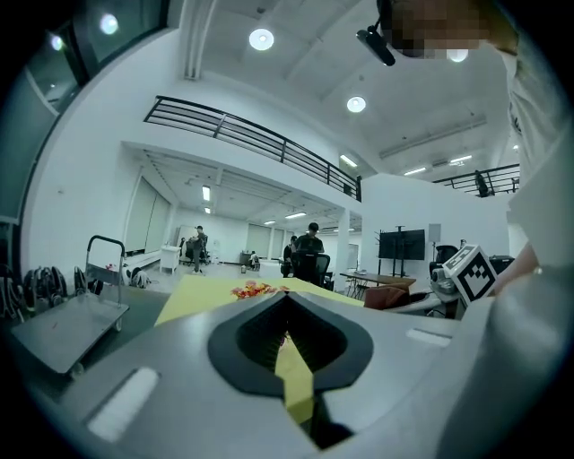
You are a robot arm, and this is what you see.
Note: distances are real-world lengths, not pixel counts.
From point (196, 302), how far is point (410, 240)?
402.0 centimetres.
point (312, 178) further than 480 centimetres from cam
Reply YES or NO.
NO.
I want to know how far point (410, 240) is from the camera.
262.0 centimetres.
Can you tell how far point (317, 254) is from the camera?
165.5 centimetres.
